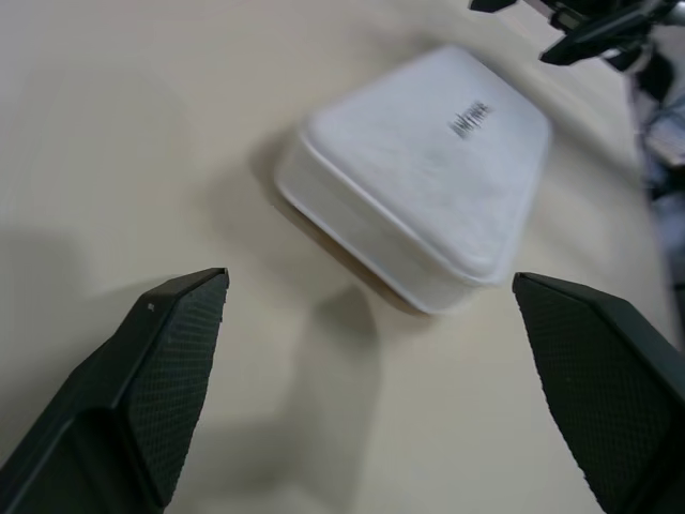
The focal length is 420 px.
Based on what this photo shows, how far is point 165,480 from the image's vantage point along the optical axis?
0.067m

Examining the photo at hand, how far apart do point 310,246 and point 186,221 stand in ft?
0.132

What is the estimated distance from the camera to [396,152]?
13.8 cm

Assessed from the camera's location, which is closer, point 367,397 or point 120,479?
point 120,479

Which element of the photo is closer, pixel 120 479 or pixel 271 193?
pixel 120 479

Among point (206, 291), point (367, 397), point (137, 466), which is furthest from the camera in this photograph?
point (367, 397)

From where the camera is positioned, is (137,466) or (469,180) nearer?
(137,466)

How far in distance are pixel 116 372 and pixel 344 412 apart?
0.236ft

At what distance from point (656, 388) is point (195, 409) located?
0.076 m

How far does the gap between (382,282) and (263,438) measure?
0.067 meters

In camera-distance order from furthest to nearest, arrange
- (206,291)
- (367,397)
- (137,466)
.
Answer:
(367,397) > (206,291) > (137,466)

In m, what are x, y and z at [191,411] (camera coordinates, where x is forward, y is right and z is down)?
(0.078, -0.028, 0.028)

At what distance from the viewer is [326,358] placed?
123 mm

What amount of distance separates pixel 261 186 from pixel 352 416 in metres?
0.081

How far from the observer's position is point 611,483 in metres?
0.066

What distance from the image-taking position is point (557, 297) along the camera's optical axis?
0.269 feet

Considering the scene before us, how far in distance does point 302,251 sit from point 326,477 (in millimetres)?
68

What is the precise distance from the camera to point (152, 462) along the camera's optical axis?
2.49 inches

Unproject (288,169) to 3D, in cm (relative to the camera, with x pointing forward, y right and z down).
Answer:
(13.7, -1.8, -2.9)

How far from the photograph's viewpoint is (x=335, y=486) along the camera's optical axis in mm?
105

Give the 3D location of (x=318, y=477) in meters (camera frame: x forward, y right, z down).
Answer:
(0.105, -0.006, 0.055)

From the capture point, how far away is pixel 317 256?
0.142 m

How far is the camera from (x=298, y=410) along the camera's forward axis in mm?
111
